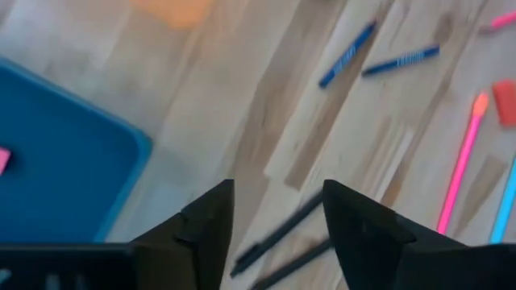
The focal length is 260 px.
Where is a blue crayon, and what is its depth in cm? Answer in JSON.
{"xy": [350, 52], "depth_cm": 26.4}
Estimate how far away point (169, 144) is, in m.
0.253
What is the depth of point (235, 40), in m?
0.253
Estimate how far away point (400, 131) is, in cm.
28.3
